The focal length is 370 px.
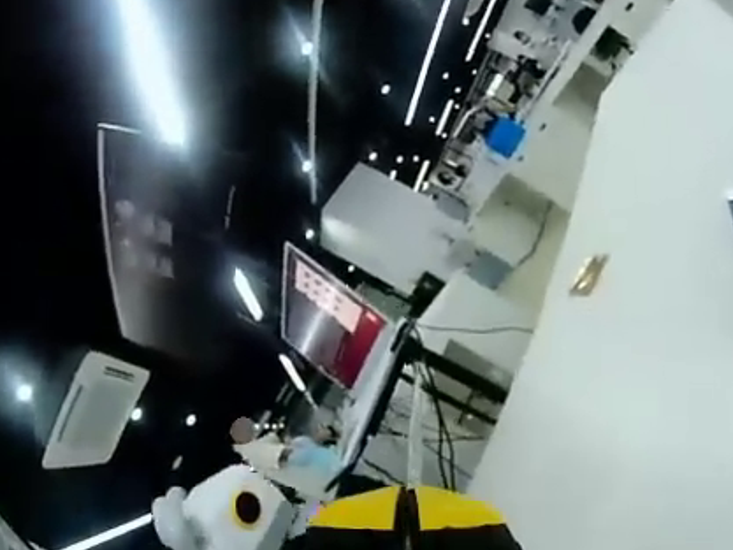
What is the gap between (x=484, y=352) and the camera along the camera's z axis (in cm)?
197.9

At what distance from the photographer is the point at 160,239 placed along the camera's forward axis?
0.67 meters

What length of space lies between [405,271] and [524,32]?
432.3cm

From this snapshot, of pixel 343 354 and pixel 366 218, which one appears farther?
pixel 366 218

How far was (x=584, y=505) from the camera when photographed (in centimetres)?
20.9

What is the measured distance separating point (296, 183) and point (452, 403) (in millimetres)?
3482

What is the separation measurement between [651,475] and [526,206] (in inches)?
155.02

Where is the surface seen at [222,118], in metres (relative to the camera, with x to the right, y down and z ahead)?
(-1.200, -1.311, 2.718)

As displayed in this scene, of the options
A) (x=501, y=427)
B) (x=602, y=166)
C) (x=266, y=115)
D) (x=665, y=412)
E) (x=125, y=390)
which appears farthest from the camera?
(x=266, y=115)

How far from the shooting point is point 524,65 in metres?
4.94

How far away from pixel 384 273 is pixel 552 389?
4960 mm

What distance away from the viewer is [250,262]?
14.199ft

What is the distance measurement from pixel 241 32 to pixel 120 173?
240.6cm

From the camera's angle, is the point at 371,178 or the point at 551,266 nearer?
the point at 551,266

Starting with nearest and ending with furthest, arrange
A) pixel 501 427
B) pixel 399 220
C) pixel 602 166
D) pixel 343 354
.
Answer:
pixel 501 427, pixel 602 166, pixel 343 354, pixel 399 220

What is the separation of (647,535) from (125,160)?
33.62 inches

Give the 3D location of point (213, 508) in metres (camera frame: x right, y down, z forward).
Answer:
(-0.096, 0.133, 0.175)

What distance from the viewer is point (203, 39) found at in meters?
2.02

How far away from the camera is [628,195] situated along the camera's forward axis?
0.42 metres

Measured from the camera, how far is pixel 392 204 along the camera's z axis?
510.9cm

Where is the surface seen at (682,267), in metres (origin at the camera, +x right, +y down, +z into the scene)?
(0.276, -0.018, 0.241)

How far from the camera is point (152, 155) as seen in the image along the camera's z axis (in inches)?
22.32

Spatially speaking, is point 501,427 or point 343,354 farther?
point 343,354
